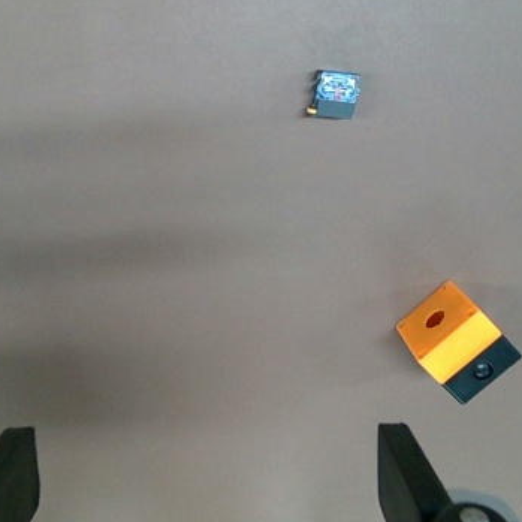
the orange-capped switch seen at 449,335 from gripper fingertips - 398 mm
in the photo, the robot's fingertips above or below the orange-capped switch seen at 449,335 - below
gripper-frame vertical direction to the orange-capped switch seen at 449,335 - down
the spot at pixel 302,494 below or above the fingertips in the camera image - below
